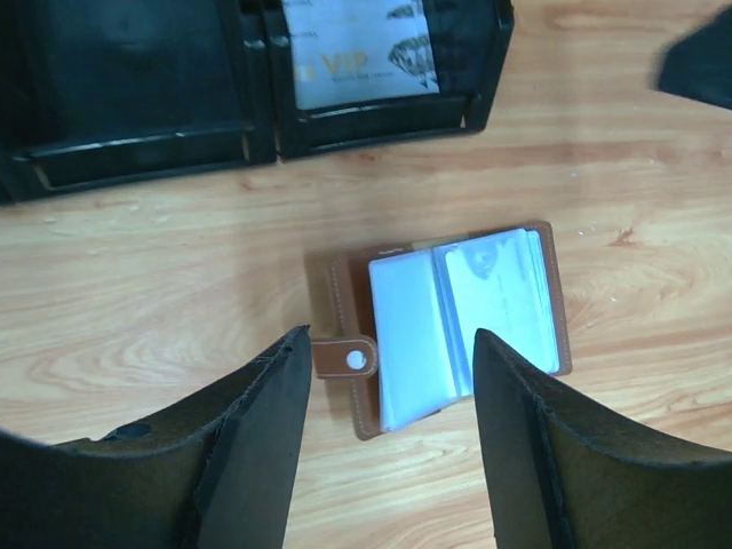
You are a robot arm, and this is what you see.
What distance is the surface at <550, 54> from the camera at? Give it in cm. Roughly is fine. Estimated at 33 centimetres.
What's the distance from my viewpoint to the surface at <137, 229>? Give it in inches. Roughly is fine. Close to 11 inches.
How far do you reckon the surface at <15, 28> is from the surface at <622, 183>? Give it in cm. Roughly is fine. 37 centimetres or so.
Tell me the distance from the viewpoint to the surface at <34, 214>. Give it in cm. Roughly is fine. Estimated at 26 centimetres.
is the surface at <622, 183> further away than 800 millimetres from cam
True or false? false
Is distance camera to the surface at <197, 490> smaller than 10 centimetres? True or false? true
